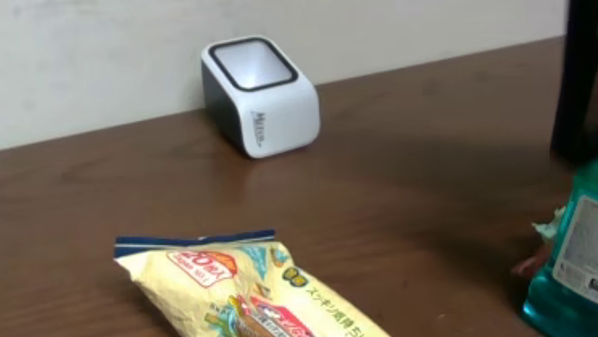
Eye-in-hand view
Depth-wise, of the spot at pixel (365, 42) and the spot at pixel (228, 258), the nearer is the spot at pixel (228, 258).
The depth of the spot at pixel (395, 0) minus the depth of the spot at pixel (532, 263) comes out to 337 millimeters.
From the lens, the spot at pixel (71, 7) is about 519 millimeters away.
The z-distance from the camera to the spot at pixel (74, 39) is 533 millimeters.
The range from the camera to the spot at pixel (513, 29) is 831 millimeters.
